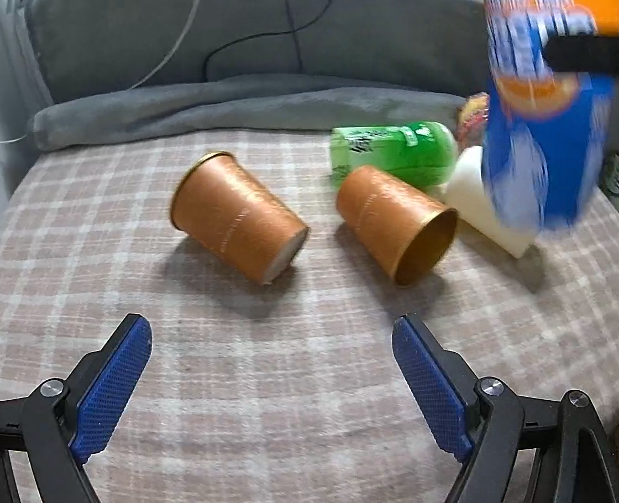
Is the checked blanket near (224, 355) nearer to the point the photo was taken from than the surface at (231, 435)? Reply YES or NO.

NO

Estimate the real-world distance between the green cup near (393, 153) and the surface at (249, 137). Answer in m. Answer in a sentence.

I get 0.168m.

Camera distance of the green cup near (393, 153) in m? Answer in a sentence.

Its depth is about 0.286m.

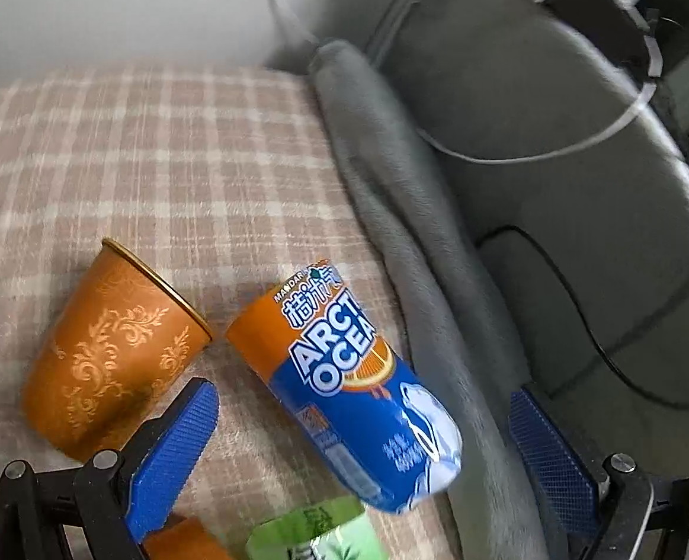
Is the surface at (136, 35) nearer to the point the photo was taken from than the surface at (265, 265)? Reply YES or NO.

NO

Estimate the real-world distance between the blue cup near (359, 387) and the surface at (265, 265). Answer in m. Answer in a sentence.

I get 0.107m.

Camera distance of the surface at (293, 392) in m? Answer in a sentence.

Its depth is about 0.151m.

